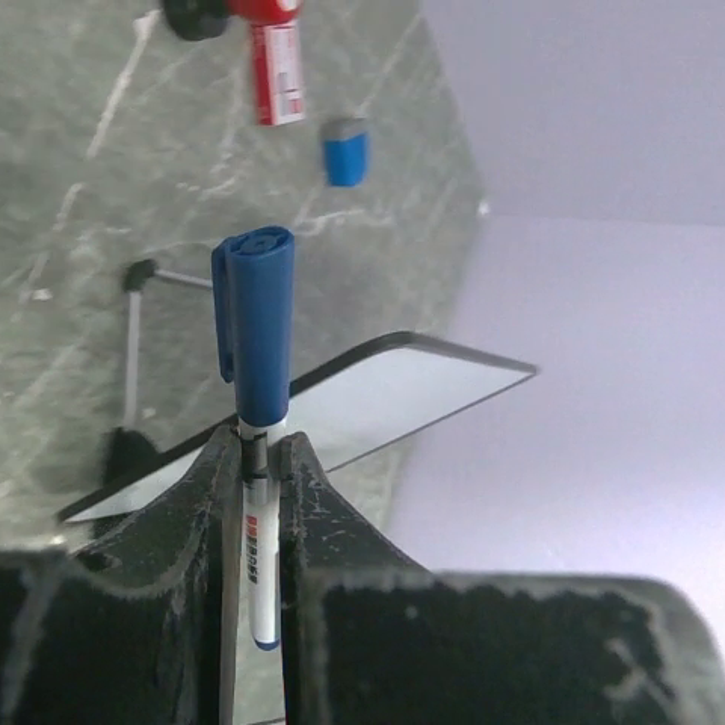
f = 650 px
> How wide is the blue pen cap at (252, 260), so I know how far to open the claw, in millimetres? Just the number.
14
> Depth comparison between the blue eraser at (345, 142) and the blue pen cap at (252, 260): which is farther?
blue eraser
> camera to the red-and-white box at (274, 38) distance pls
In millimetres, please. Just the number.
438
